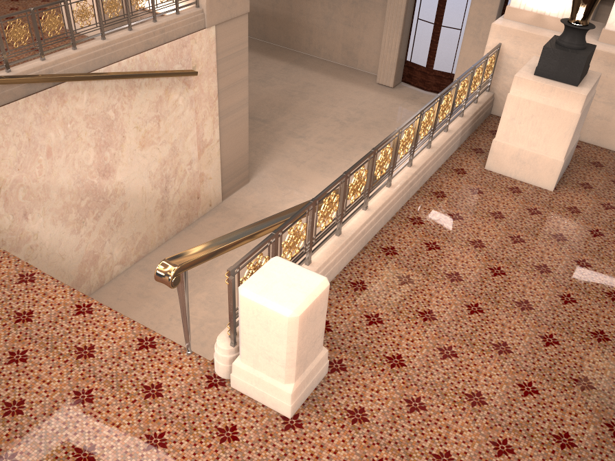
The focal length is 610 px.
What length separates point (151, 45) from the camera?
26.8ft

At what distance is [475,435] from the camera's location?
349 centimetres

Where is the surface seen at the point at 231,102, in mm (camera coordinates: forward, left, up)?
(10092, 1213, 2039)

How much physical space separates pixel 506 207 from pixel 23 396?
4.25 meters

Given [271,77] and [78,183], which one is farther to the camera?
[271,77]

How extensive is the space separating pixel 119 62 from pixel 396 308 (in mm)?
5192

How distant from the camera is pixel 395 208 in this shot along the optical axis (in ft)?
17.5

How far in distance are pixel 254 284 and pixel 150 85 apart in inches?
229

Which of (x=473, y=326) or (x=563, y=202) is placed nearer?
(x=473, y=326)

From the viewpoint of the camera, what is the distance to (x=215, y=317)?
843 cm

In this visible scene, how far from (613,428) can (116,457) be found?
2.98 m

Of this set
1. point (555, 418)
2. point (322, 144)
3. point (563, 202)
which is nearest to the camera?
point (555, 418)

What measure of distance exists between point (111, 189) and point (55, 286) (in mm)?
4188

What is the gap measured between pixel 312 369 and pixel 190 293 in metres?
5.51

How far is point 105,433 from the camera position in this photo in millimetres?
3366

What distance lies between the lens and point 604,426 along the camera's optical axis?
11.8 feet

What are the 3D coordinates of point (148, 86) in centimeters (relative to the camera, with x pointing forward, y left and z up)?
(834, 209, 188)

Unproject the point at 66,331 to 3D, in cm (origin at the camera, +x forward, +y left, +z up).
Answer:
(400, 159, -67)

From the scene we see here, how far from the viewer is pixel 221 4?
29.7 ft

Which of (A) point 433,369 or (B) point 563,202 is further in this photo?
(B) point 563,202

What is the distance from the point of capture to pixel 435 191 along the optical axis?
18.9 feet

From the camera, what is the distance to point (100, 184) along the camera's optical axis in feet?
26.7

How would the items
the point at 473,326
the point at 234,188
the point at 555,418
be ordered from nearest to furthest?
the point at 555,418, the point at 473,326, the point at 234,188
